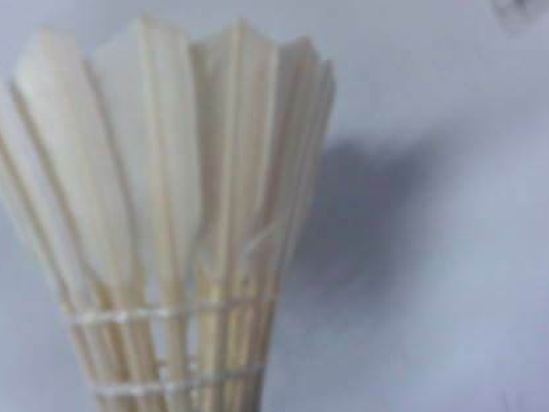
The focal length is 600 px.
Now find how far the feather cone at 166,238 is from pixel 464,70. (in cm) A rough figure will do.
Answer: 10 centimeters.
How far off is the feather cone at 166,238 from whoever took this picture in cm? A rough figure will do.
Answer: 8 centimeters.
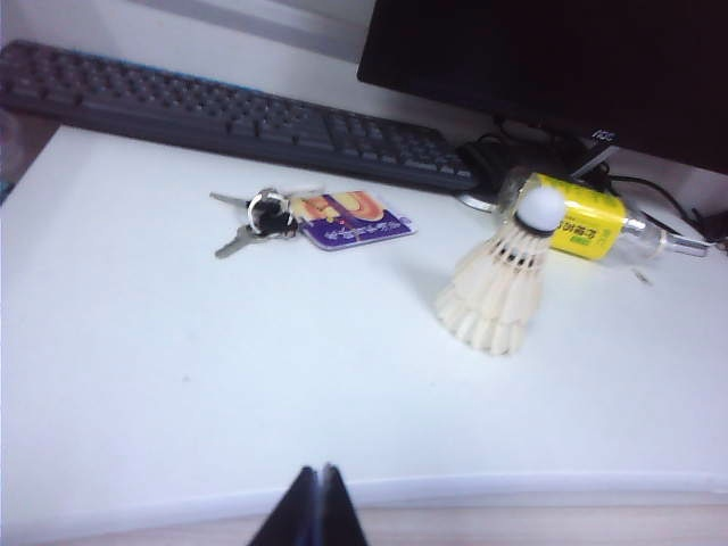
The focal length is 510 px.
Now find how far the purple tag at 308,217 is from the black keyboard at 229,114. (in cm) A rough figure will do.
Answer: 15 centimeters.
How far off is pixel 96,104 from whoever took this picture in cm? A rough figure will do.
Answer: 42 centimeters.
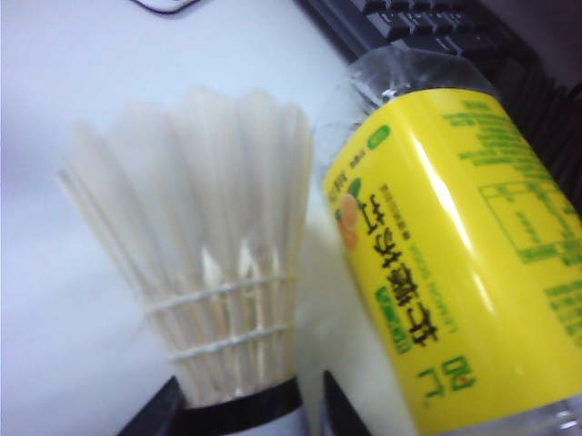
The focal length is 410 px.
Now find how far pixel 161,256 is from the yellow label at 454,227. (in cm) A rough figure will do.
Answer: 7 centimeters.
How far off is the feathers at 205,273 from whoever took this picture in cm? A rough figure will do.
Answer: 8 centimeters.
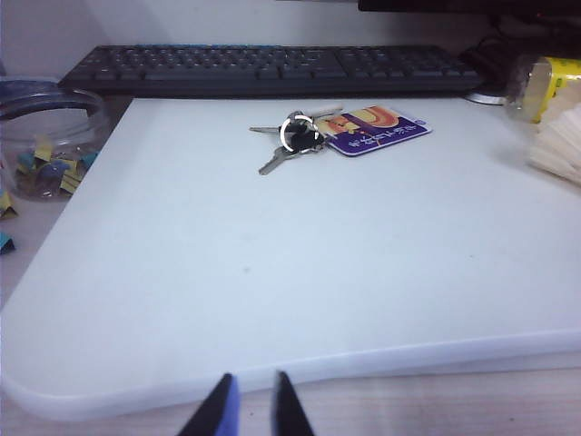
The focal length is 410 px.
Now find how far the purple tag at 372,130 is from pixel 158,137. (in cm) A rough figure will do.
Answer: 19 centimeters.
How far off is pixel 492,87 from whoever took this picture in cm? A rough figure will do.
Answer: 46 centimeters.
